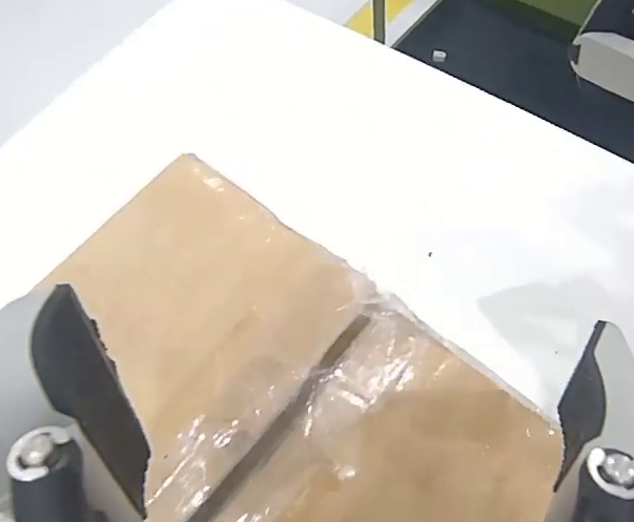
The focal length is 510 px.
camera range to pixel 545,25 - 1.165 meters
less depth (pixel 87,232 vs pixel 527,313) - pixel 527,313
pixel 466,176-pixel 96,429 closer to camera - pixel 96,429
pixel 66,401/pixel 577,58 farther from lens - pixel 577,58
